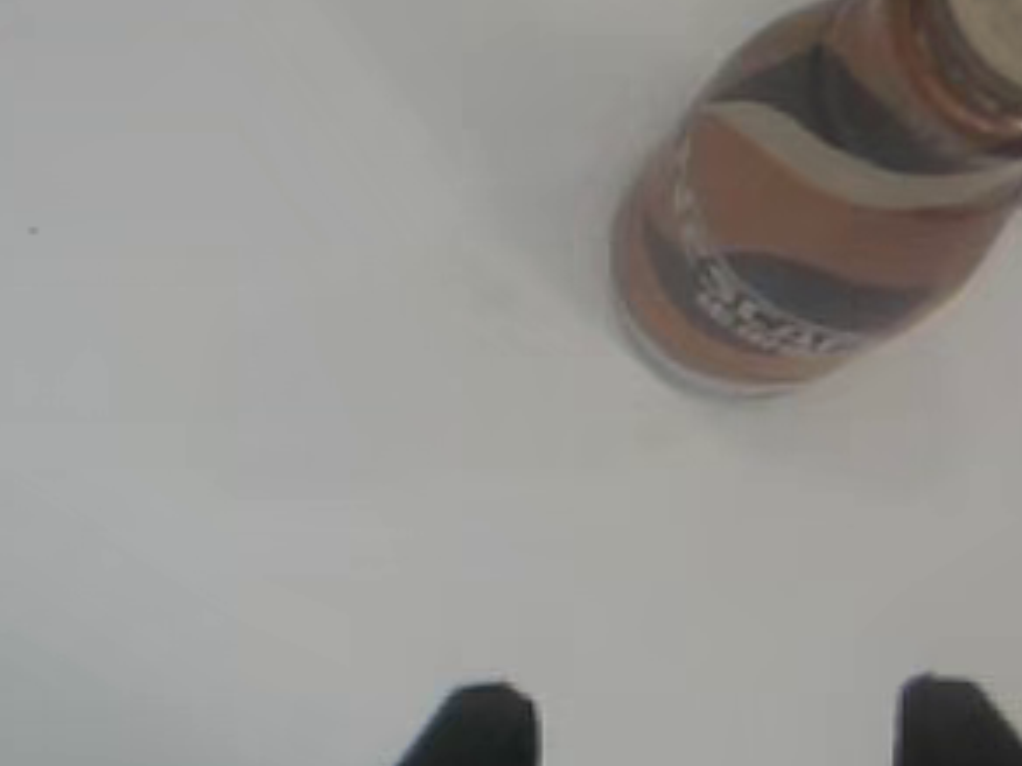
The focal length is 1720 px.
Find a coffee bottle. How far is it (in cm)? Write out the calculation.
Location: (838, 183)
Opposite edges: (812, 7), (1013, 208)
Size in pixels = sqrt((1013 - 812)^2 + (208 - 7)^2) = 284 px
Actual size: about 4.4 cm
Depth = focal length * actual size / size in pixels = 1720 * 4.4 / 284 = 26.6 cm
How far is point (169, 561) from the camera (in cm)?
32.4
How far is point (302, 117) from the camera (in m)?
0.351
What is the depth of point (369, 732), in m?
0.327
